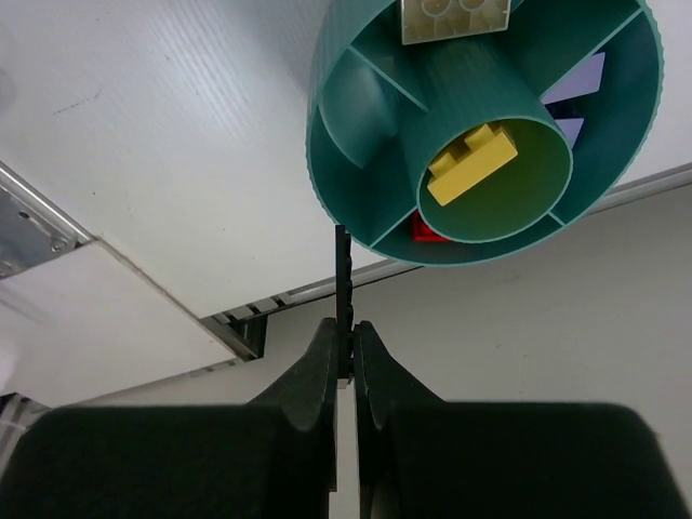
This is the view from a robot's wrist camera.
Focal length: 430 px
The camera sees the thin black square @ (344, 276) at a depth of 13.2 cm.
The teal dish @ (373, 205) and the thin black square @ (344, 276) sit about 11.1 cm from each other.
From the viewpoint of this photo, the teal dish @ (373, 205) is 23.5 cm away.
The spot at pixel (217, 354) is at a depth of 45.4 cm.
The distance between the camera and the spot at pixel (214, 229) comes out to 33.5 cm.
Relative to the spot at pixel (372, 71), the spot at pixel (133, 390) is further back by 27.7 cm.
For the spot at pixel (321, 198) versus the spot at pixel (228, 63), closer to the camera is the spot at pixel (321, 198).
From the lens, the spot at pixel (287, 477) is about 4.1 cm away.
